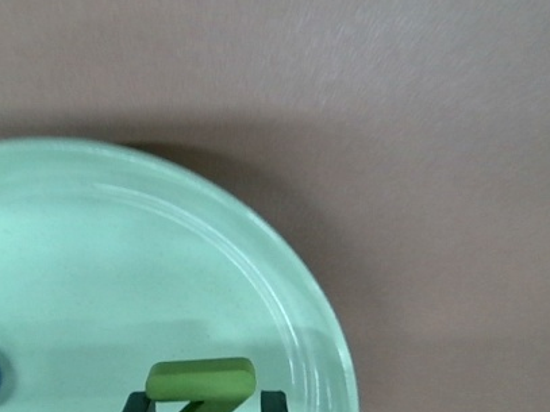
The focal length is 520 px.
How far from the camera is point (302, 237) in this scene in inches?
7.42

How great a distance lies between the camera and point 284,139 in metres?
0.182

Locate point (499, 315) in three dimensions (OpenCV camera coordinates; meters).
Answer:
(0.083, 0.041, 0.197)

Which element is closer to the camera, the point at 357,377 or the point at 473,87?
the point at 473,87

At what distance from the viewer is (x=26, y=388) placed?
0.194 metres

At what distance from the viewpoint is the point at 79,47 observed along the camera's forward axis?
17.3 cm

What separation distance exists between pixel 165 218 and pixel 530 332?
141 mm

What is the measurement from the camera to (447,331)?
197 mm

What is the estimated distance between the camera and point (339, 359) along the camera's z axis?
16.9 cm

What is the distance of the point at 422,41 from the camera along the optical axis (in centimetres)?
17.7

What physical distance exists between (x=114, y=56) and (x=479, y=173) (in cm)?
13.1

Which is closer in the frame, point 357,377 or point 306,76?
point 306,76

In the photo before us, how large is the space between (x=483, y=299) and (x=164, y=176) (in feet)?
0.406

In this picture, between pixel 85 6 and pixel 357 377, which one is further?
pixel 357 377

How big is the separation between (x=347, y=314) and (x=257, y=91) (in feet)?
0.286

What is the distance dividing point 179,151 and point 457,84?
9.6 cm

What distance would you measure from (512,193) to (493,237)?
0.054 ft

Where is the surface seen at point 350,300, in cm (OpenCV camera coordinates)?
(2.8, 3.5, 19.4)

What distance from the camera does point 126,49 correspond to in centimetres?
17.4

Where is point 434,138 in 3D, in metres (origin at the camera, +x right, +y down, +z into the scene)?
(0.054, -0.023, 0.183)

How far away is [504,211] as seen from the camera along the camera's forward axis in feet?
0.620
